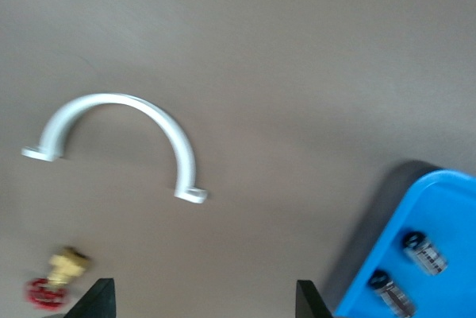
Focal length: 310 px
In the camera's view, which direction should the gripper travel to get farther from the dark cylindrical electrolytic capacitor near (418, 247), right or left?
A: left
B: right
A: left
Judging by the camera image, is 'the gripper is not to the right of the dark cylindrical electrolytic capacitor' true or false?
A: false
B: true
B: true
